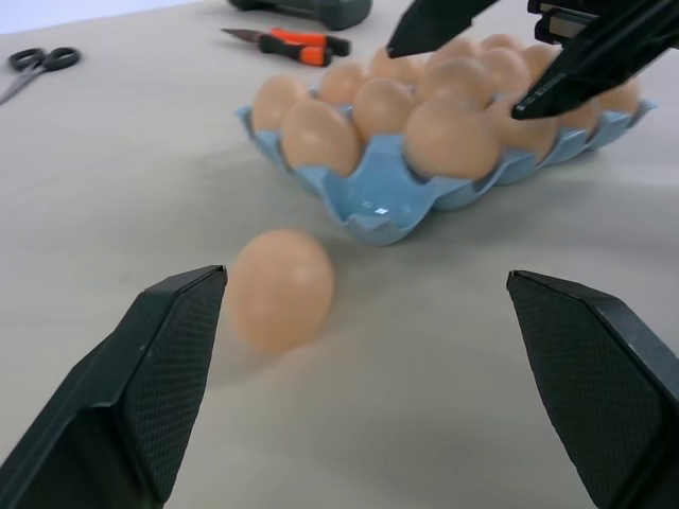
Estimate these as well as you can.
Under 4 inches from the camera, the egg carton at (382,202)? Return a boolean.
False

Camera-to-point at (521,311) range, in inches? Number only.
3.8

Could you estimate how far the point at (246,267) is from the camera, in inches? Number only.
6.5

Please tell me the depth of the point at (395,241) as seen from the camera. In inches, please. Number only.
8.3

